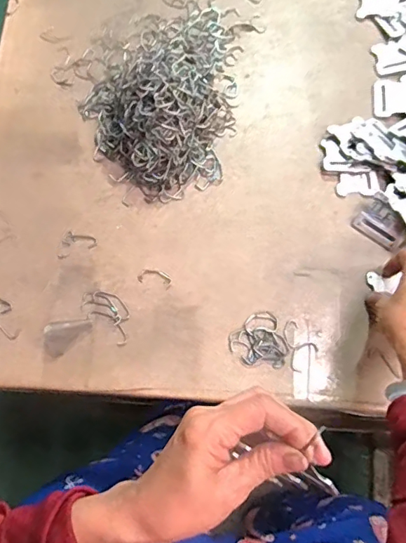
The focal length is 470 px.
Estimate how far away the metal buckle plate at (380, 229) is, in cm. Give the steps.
Edge pixels: (357, 214), (402, 242)
Real size ≈ 5.6 cm
Size in pixels = √((402 - 357)² + (242 - 214)²) = 53 px
Depth = focal length × real size / size in pixels = 470 × 5.6 / 53 = 49.7 cm
